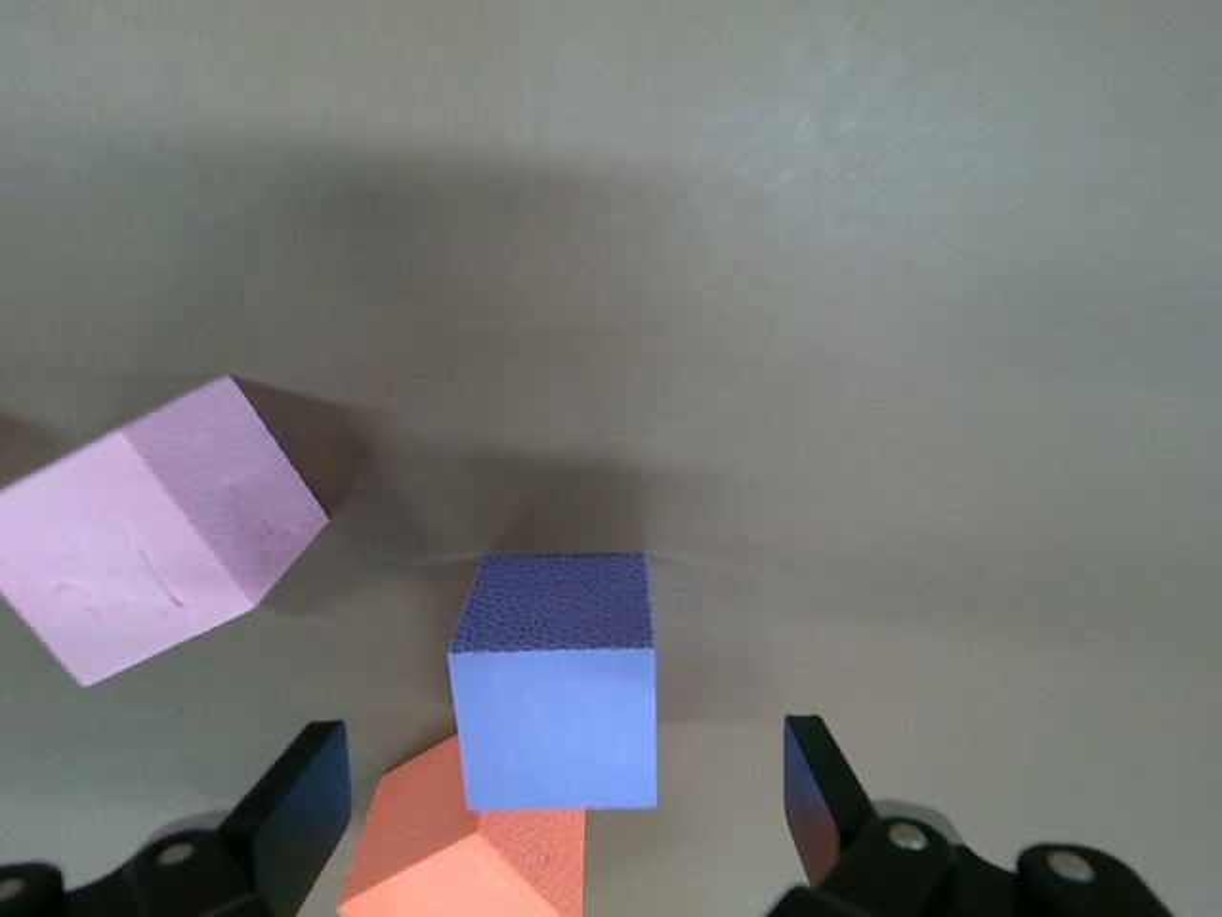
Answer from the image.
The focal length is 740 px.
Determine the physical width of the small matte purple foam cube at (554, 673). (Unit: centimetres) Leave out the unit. 5.9
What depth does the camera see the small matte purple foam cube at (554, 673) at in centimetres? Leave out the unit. 21.5
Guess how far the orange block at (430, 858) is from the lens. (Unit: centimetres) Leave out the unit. 23.9
